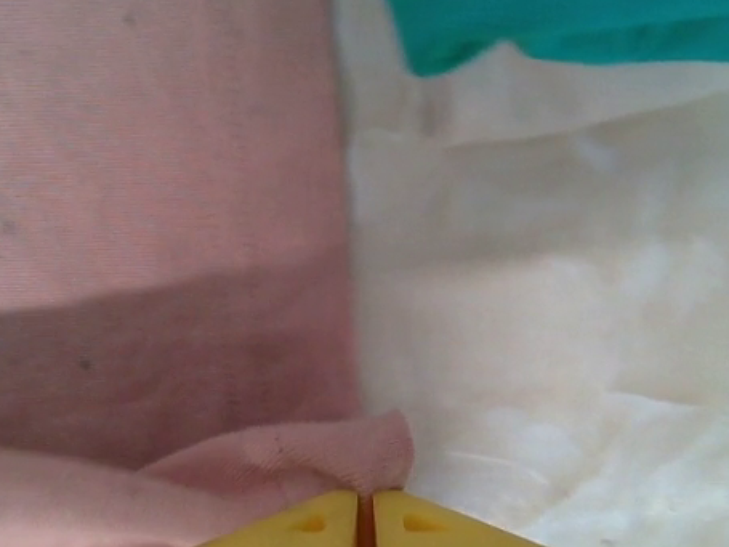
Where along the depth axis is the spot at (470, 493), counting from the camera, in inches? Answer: 5.7 in.
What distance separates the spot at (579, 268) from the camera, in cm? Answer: 13.9 cm.
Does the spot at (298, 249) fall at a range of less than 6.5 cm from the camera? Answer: No.
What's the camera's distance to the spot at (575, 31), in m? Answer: 0.075 m.
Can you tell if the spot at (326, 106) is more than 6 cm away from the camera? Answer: Yes.
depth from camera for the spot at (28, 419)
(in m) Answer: 0.132 m.
